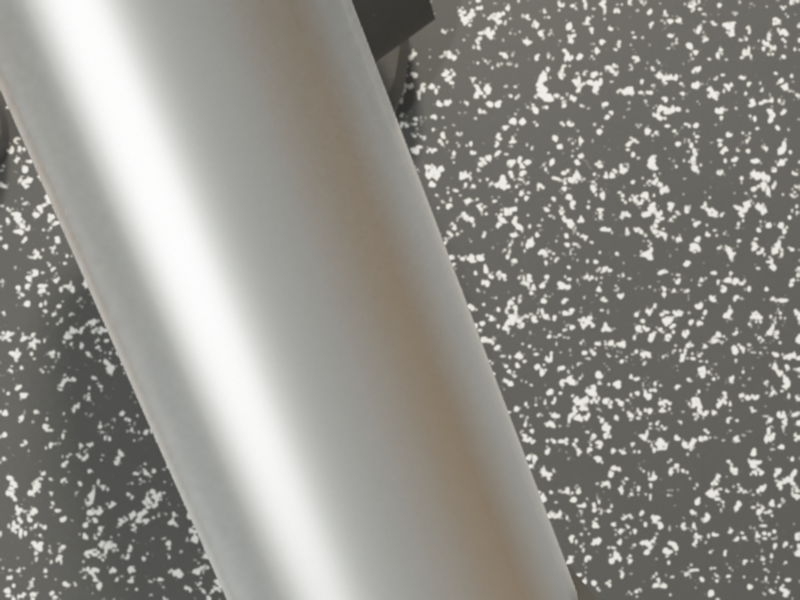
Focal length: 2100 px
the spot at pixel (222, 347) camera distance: 47.9 cm
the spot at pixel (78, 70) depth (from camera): 45.9 cm
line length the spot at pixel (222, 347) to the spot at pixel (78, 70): 7.1 cm
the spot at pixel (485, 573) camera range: 50.8 cm
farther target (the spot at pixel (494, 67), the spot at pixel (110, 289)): the spot at pixel (494, 67)
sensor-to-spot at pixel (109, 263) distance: 48.4 cm
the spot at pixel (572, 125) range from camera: 90.2 cm
